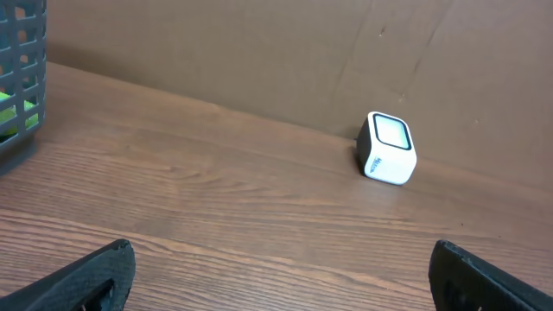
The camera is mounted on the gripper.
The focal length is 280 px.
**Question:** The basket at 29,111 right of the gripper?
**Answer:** no

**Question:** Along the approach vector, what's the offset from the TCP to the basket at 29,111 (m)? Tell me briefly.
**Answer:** 0.218 metres or so.

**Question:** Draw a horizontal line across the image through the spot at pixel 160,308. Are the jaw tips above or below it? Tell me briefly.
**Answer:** In the image, the jaw tips are above the spot at pixel 160,308.

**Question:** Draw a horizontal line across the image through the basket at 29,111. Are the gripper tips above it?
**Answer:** No.

